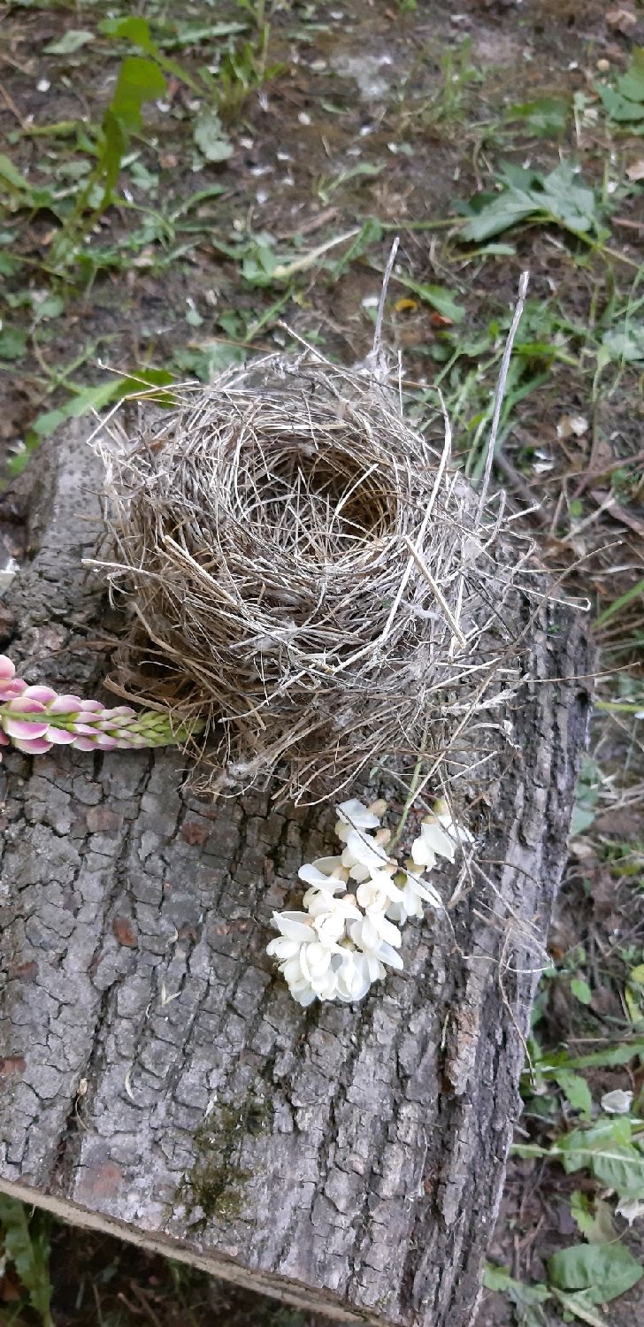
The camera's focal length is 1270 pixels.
depth of the broad green leaf near column 534, row 202 relative to the green stem near column 410, row 795, how much more
Answer: 8.6in
When you look at this photo, can you tell me which of the two, the white acacia flower cluster near column 360, row 904 or point column 571, row 502, is positioned farther away from the camera that took it?
Answer: Point column 571, row 502
Depth of the protruding twig near column 502, row 392 from the viewer?
Answer: 14.7in
